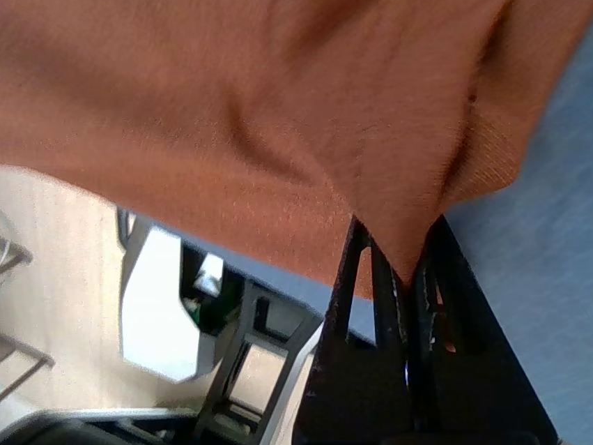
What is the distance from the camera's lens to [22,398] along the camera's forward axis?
1756 mm

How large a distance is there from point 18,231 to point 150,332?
671 millimetres

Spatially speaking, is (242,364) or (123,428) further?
(242,364)

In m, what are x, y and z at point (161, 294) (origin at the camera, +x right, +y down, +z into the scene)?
(-0.207, 0.112, 0.734)

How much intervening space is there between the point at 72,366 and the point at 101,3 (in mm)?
1579

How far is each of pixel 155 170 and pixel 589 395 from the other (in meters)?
0.17

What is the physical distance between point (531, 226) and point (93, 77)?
0.503 ft

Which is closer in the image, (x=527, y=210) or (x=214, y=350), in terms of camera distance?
(x=527, y=210)

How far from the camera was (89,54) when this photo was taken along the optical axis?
0.530 feet

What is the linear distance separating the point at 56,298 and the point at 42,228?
0.24 meters

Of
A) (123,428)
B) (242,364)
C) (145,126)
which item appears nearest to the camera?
(145,126)

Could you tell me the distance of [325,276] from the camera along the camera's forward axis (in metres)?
0.16

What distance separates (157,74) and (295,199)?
0.200 ft

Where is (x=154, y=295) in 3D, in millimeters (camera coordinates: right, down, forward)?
(-219, 114, 740)

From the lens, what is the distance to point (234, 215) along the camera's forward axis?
170 millimetres

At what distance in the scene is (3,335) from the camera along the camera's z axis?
157.5 cm

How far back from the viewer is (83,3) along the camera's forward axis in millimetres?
151

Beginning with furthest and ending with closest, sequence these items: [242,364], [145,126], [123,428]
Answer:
[242,364], [123,428], [145,126]

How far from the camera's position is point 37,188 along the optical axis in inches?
44.66

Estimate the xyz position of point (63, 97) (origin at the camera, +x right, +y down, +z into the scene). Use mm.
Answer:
(-83, -45, 172)

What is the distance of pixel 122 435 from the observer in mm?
439

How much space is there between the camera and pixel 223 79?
140 mm

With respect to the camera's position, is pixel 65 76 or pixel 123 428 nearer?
pixel 65 76
